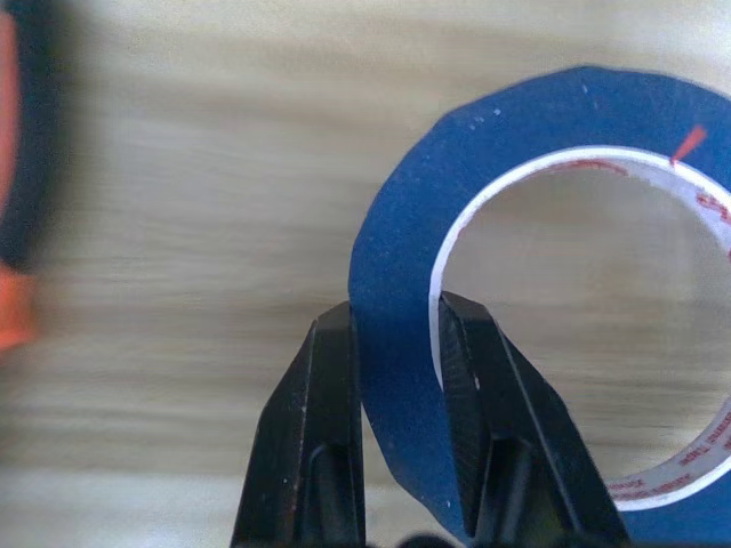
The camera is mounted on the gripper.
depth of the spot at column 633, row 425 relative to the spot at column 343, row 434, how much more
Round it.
6 centimetres
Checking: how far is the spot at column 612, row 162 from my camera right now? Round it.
10 centimetres
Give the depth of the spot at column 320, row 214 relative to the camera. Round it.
12 centimetres
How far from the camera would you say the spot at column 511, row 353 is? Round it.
8 centimetres
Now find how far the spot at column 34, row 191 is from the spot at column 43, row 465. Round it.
7 centimetres
